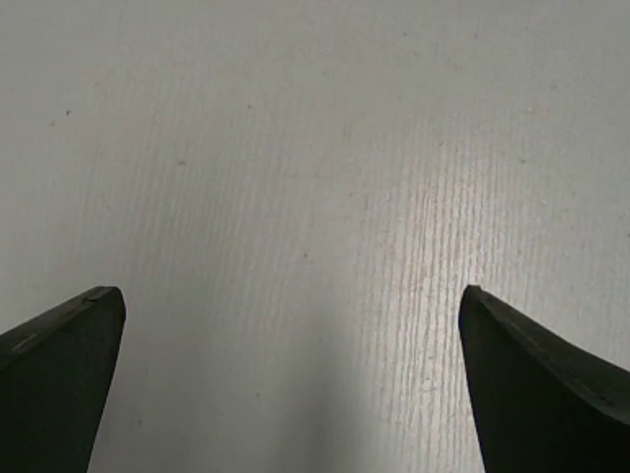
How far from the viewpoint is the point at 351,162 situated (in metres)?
0.299

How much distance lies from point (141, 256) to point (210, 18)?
120 millimetres

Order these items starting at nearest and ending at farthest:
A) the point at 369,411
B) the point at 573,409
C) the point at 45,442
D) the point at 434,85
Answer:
1. the point at 573,409
2. the point at 45,442
3. the point at 369,411
4. the point at 434,85

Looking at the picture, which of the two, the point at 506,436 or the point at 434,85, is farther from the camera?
the point at 434,85

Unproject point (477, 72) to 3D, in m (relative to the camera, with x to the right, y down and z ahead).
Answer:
(0.077, -0.078, 0.305)

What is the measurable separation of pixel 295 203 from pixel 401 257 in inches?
2.14

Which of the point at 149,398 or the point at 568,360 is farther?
the point at 149,398

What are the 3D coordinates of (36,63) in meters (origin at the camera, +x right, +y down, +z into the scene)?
(-0.134, -0.084, 0.308)

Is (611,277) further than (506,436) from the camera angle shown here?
Yes

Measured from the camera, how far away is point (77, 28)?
311 millimetres

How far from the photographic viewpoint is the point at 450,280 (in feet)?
0.950

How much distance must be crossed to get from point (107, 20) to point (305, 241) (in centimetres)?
14.6

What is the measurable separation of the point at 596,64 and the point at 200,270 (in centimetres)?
21.2

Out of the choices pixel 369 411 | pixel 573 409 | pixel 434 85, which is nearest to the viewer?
pixel 573 409

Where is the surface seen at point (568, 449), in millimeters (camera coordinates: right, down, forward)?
(35, 29, 88)

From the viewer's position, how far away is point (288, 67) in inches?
12.07

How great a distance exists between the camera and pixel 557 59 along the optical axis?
0.306 meters

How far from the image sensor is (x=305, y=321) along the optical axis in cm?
28.7

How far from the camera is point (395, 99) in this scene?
304 millimetres

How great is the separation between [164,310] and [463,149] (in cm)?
15.6

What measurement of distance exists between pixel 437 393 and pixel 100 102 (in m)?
0.206

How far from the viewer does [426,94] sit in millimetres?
304

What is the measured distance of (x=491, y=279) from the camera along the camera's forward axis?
0.950 ft
